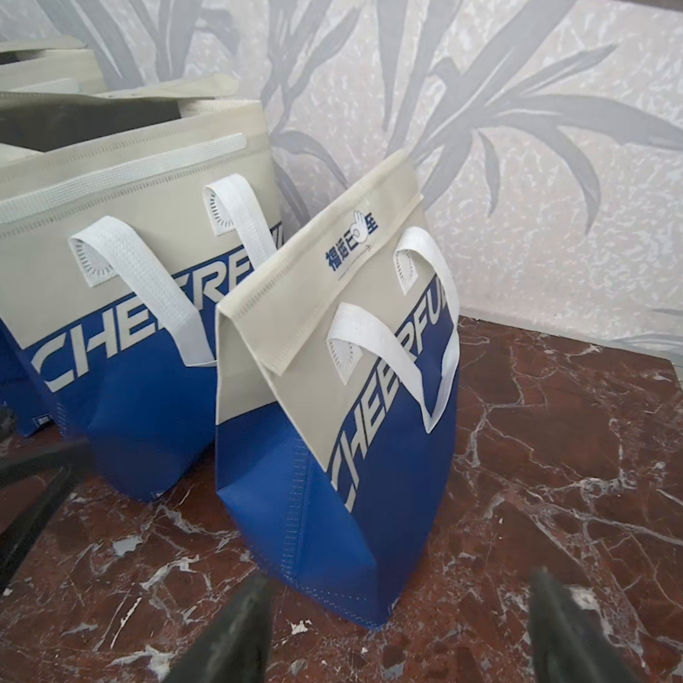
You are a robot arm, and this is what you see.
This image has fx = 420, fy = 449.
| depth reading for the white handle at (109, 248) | 0.249m. |
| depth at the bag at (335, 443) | 0.207m. |
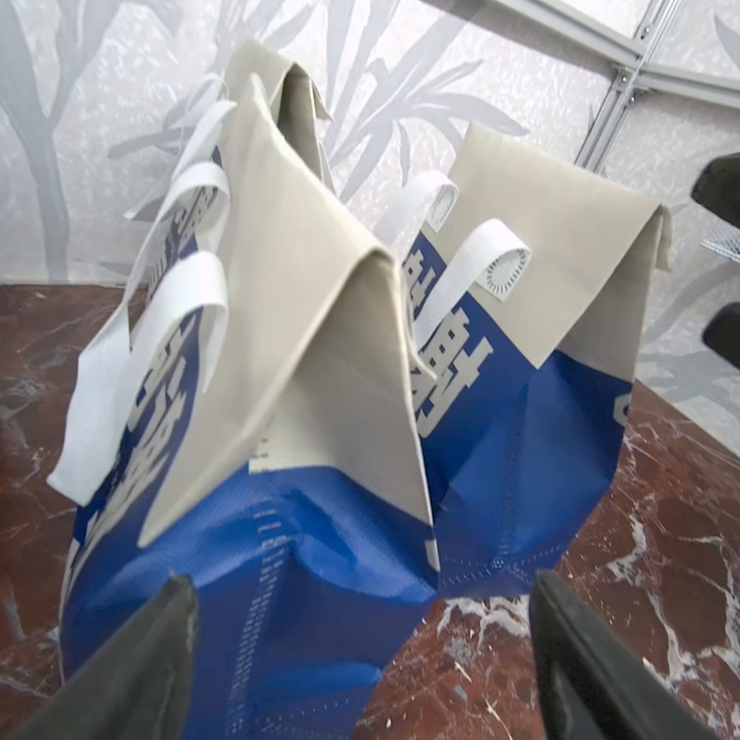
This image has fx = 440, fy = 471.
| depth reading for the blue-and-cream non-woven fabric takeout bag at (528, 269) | 0.215m. |
